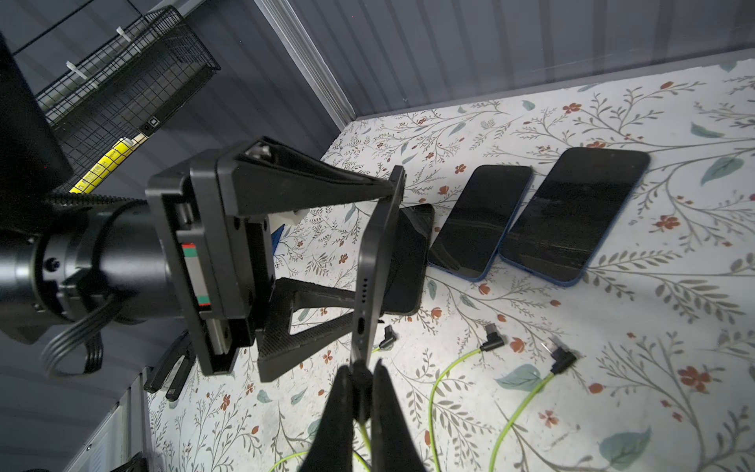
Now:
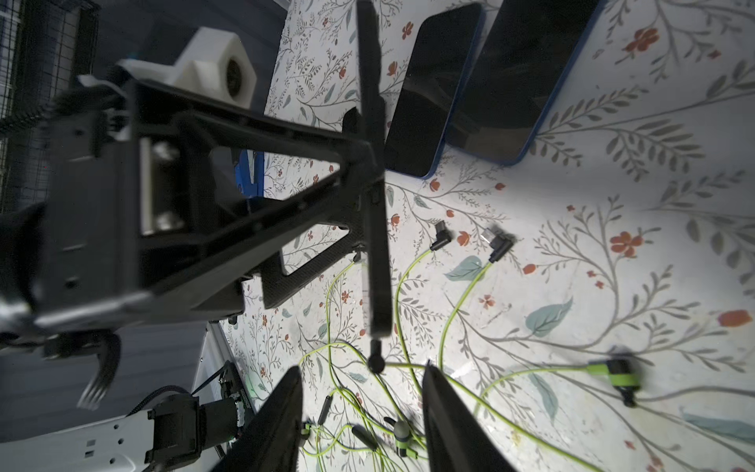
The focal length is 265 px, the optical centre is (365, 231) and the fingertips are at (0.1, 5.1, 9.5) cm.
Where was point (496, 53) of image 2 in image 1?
[546, 201]
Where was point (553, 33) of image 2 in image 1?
[597, 199]
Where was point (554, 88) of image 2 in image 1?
[602, 236]
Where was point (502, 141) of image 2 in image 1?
[557, 265]
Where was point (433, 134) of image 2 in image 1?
[485, 245]
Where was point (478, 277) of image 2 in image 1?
[537, 388]
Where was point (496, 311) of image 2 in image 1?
[561, 431]
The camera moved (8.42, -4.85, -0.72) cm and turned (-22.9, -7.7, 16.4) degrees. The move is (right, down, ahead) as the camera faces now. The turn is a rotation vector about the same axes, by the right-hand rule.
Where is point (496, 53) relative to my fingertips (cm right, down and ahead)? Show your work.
Match in image 1: (546, 201)
Lens distortion: small
Corrected for the turn = (546, 201) rotated by (22.9, 7.7, -16.4) degrees = (610, -7)
Shift in x = 610 - 496 = 114 px
Pixels from centre = 610 - 365 = 245 px
Depth = (focal length * move right - pixels from centre * move ahead) / shift = (265 * 8.42 - 245 * (-0.72)) / 114 = (2231.3 - (-176.4)) / 114 = 2407.7 / 114 = 21.1 cm
Right of the camera ~ 10.5 cm
Down from the camera ~ -13.3 cm
Offset = (right, down, depth) - fingertips = (10.5, -13.3, 21.1) - (0.1, 5.1, 9.5) = (10.4, -18.4, 11.6) cm
Between the fingers? no
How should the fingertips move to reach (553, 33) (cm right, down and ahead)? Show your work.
Match in image 1: (597, 199)
Lens distortion: small
Corrected for the turn = (597, 199) rotated by (22.9, 7.7, -16.4) degrees = (691, -40)
Shift in x = 691 - 553 = 138 px
Pixels from centre = 691 - 365 = 326 px
Depth = (focal length * move right - pixels from centre * move ahead) / shift = (265 * 8.42 - 326 * (-0.72)) / 138 = (2231.3 - (-234.72)) / 138 = 2466.02 / 138 = 17.9 cm
Right of the camera ~ 12.8 cm
Down from the camera ~ -12.6 cm
Offset = (right, down, depth) - fingertips = (12.8, -12.6, 17.9) - (0.1, 5.1, 9.5) = (12.7, -17.7, 8.4) cm
Between the fingers? no
